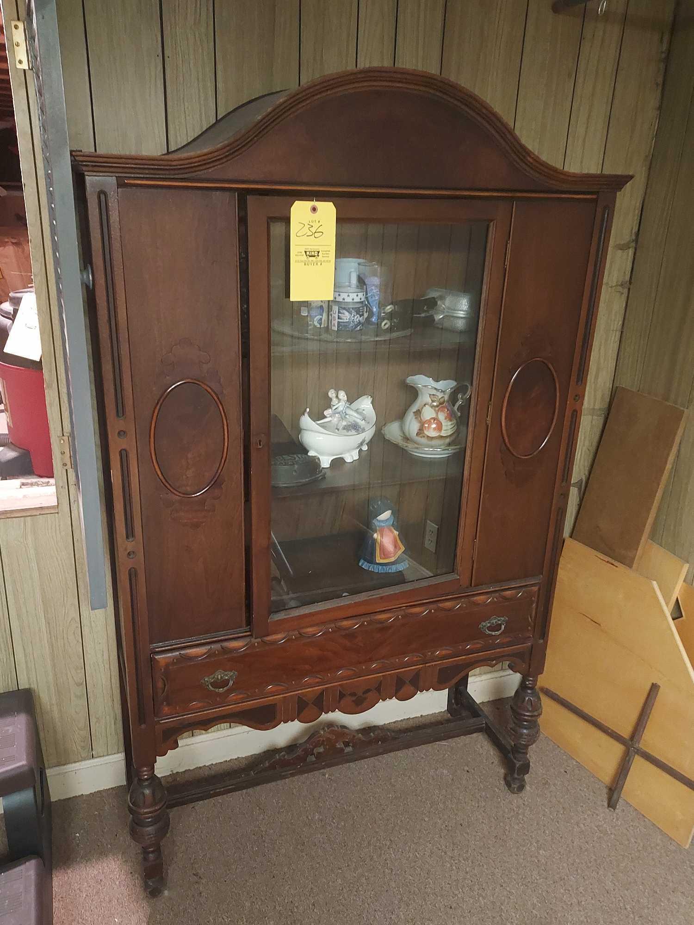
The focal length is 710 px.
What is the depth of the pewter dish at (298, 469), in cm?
140.0
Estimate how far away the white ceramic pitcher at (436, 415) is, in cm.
148.7
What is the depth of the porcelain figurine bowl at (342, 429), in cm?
146.2
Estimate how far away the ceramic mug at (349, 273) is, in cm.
132.3
